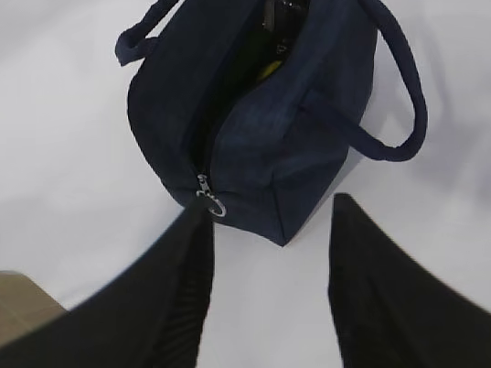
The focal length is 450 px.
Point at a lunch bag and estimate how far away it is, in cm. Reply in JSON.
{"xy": [250, 91], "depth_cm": 31.5}
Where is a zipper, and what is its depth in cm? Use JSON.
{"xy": [201, 167], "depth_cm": 33.6}
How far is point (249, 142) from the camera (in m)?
0.304
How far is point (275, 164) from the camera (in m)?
0.324
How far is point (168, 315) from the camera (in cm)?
7.0
